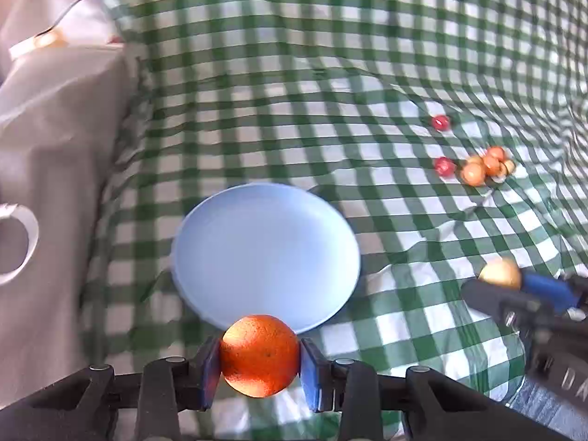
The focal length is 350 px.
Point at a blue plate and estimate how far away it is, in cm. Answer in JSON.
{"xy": [260, 247], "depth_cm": 37.7}
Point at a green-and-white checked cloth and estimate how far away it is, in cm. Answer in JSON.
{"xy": [306, 69], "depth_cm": 55.1}
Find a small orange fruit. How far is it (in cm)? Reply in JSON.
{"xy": [474, 174], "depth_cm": 44.2}
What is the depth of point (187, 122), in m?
0.510
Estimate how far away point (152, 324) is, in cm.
31.9
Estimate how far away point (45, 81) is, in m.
0.322
